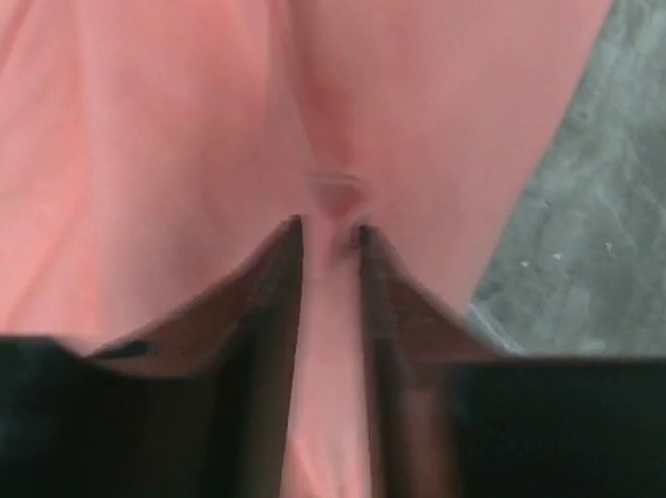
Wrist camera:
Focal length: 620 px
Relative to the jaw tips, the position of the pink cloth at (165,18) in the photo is higher.
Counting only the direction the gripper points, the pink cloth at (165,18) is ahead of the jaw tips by 5.5cm.
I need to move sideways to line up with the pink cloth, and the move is 4.6cm to the left.
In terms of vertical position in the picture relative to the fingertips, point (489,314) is further down.
